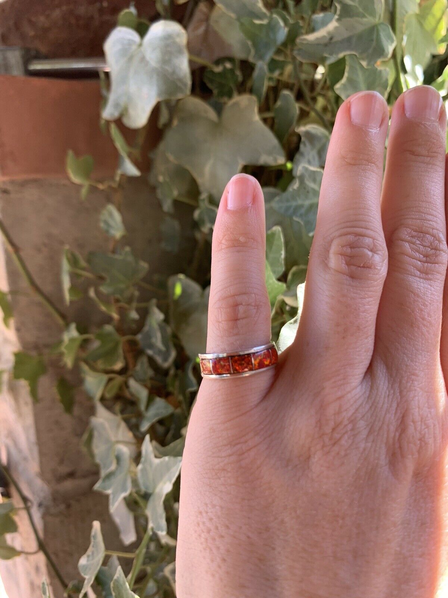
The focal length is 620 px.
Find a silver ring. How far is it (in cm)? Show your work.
Pixel: (238, 361)
Edges: (201, 367), (277, 355)
Span in pixels = sqrt((277 - 201)^2 + (367 - 355)^2) = 77 px
Actual span ≈ 2.0 cm
Depth = focal length * actual span / span in pixels = 620 * 2.0 / 77 = 16.1 cm
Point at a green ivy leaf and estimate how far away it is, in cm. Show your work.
Pixel: (220, 140)
Edges: (164, 140), (277, 142)
Span in pixels = sqrt((277 - 164)^2 + (142 - 140)^2) = 113 px
Actual span ≈ 4.3 cm
Depth = focal length * actual span / span in pixels = 620 * 4.3 / 113 = 23.6 cm
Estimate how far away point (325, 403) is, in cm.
15.6
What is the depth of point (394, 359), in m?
0.162
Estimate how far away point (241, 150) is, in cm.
22.9
